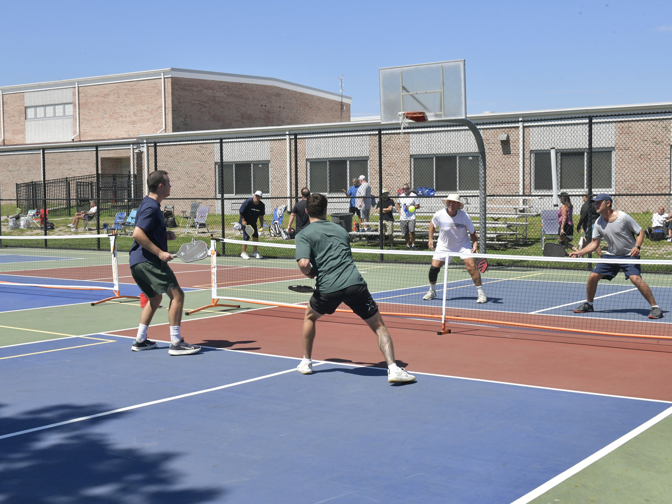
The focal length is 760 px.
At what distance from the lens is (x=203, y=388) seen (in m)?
6.86

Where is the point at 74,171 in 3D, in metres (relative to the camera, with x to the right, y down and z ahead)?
(-14.75, -4.56, 42.48)

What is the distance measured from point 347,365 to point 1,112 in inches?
1865

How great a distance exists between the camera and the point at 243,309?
11738 mm

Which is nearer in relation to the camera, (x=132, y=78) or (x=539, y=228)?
(x=539, y=228)

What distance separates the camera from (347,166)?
107ft

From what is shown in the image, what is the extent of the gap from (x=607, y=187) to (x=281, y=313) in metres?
20.0

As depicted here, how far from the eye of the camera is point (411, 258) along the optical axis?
20234 millimetres

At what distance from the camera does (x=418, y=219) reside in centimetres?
2618

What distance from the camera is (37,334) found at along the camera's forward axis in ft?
31.7

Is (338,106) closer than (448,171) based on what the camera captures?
No

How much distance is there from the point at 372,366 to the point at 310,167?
2709 centimetres

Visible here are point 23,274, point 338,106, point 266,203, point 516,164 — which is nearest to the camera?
point 23,274

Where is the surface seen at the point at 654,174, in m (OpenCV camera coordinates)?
(11.19, -2.74, 26.80)

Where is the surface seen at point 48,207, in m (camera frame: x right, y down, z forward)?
(-15.21, -2.33, 39.79)

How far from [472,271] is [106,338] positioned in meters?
5.53

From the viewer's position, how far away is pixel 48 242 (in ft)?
91.0

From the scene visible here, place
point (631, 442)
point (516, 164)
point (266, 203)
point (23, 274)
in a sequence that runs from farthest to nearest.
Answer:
point (266, 203), point (516, 164), point (23, 274), point (631, 442)

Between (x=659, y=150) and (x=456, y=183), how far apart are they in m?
7.47

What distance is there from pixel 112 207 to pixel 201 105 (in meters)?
10.7

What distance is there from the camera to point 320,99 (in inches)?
2099

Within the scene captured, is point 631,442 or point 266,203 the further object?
point 266,203

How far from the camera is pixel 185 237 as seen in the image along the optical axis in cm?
2601
